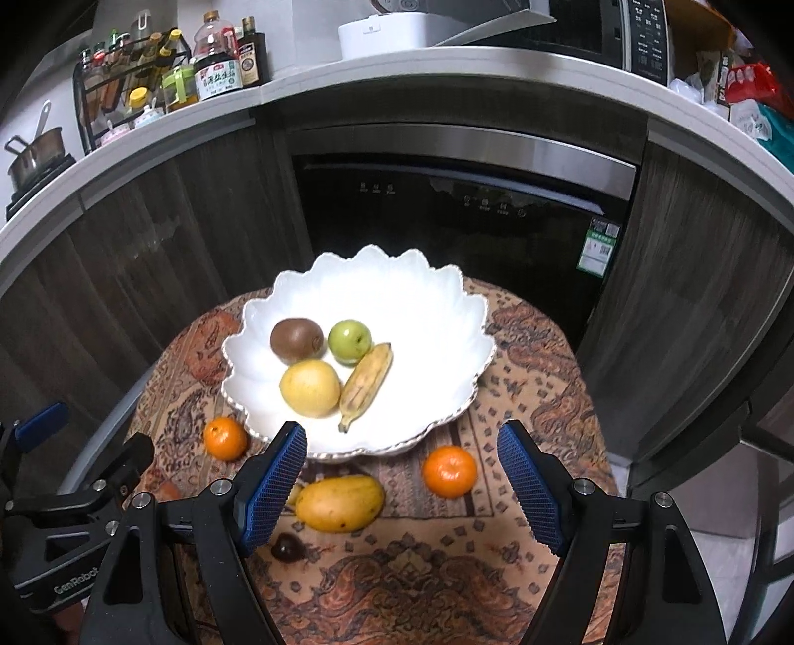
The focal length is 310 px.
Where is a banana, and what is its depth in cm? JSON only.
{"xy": [362, 386], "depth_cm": 29.8}
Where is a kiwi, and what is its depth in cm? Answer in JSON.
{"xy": [296, 339], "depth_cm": 32.2}
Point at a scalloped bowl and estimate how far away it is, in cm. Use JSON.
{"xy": [417, 307], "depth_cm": 38.0}
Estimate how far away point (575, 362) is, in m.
0.332
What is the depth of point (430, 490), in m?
0.239
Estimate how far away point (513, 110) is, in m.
0.286
